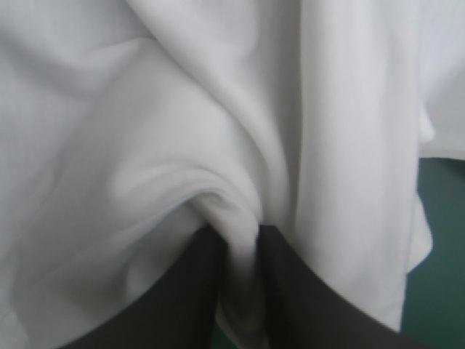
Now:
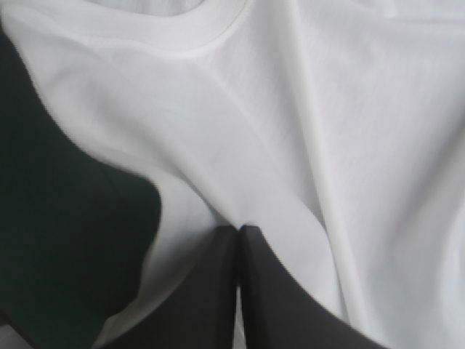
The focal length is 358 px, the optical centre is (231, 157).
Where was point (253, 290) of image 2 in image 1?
on the gripper
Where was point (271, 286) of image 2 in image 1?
on the gripper
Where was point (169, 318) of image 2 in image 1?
on the gripper
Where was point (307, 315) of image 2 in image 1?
on the gripper
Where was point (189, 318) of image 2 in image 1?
on the gripper
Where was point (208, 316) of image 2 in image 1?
on the gripper
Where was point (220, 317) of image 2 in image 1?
on the gripper
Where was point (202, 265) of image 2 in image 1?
on the gripper
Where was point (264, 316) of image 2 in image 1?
on the gripper
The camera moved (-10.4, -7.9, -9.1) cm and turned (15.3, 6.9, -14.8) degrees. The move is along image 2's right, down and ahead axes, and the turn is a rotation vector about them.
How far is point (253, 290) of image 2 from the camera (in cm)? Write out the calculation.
Match in image 1: it moves with the camera, so can't triangulate
Depth by eye ~ 8.3 cm
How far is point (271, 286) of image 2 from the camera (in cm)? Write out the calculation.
Match in image 1: it moves with the camera, so can't triangulate
Depth by eye ~ 8.2 cm
